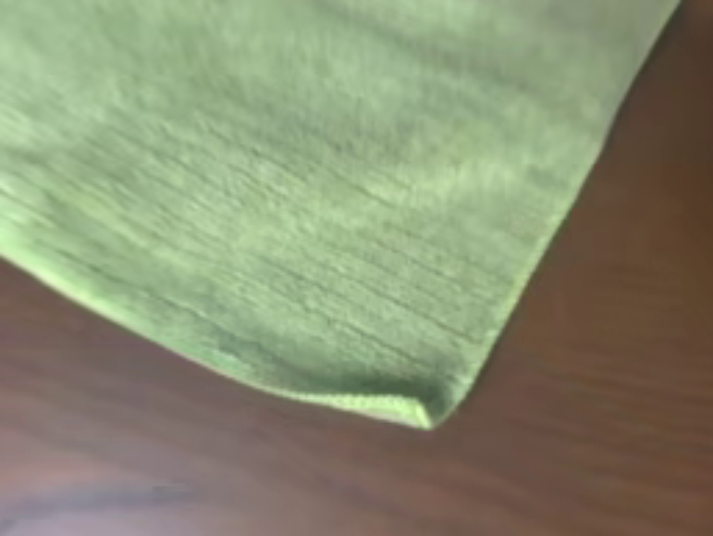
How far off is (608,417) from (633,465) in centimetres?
1.6

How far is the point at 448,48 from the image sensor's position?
301mm

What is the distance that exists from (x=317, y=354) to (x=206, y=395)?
0.04m

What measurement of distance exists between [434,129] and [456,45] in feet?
0.10

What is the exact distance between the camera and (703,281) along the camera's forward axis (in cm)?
28.6

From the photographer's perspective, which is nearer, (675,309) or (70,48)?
(675,309)

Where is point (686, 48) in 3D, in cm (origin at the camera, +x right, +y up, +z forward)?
(10.6, 7.0, 29.6)

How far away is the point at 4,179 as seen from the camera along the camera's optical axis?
307 millimetres

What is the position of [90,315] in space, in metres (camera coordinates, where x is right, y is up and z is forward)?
(-0.090, -0.016, 0.302)

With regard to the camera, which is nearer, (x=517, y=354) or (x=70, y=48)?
(x=517, y=354)

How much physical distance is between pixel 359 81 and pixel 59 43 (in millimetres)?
107

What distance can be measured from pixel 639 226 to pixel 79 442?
0.643 feet

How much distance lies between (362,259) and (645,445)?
10.6 cm

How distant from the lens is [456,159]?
29.5 cm

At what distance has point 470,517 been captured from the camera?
28.2 centimetres

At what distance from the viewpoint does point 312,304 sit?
0.29 metres

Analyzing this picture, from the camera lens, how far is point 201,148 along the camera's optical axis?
0.991 feet

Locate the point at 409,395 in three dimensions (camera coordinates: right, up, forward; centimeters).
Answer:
(1.7, -4.1, 28.7)

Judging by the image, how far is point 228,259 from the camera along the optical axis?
296mm

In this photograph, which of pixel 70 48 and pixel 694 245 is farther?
pixel 70 48

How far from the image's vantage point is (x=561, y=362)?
28.6 centimetres
